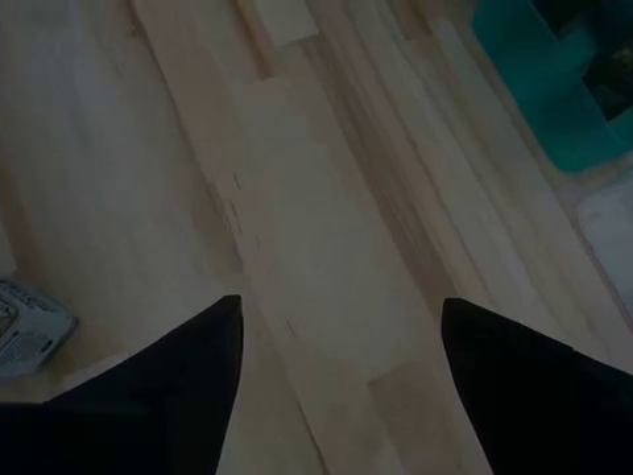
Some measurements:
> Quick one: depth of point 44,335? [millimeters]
About 243 millimeters
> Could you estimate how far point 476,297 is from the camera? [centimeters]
About 32.3 centimeters
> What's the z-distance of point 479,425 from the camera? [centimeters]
About 9.1 centimeters
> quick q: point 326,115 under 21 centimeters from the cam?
No
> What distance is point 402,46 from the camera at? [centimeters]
About 37.4 centimeters
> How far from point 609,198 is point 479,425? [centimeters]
About 35.2 centimeters
